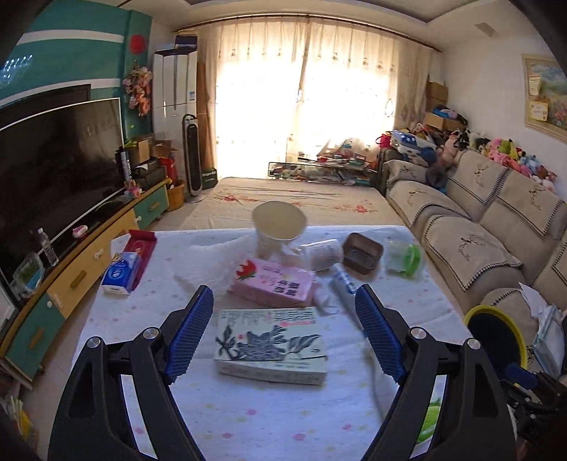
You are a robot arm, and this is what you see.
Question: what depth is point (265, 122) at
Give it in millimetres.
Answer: Along the camera's viewing axis, point (265, 122) is 2474 mm out.

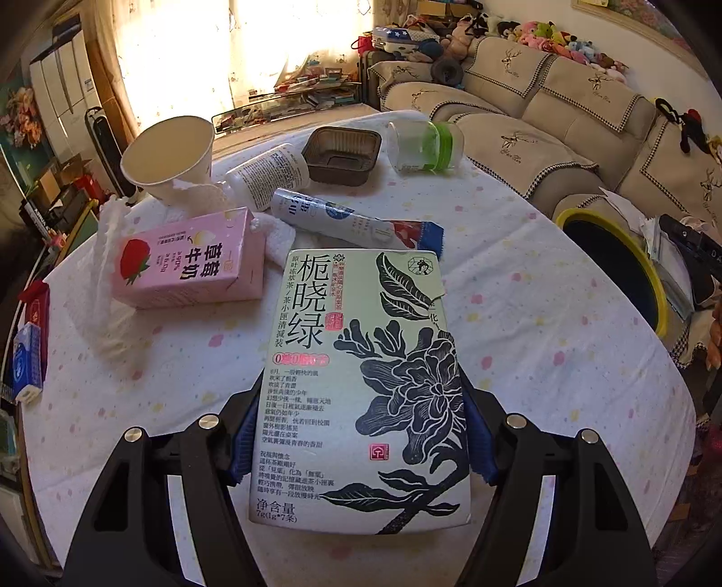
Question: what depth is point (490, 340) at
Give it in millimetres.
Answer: Along the camera's viewing axis, point (490, 340) is 155 mm out.

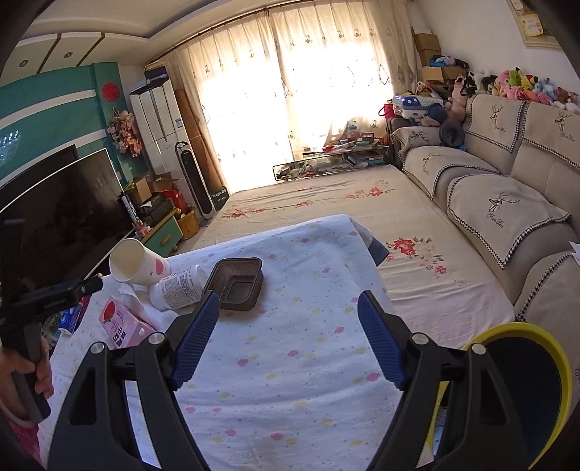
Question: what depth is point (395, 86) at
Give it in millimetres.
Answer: Along the camera's viewing axis, point (395, 86) is 1925 mm out.

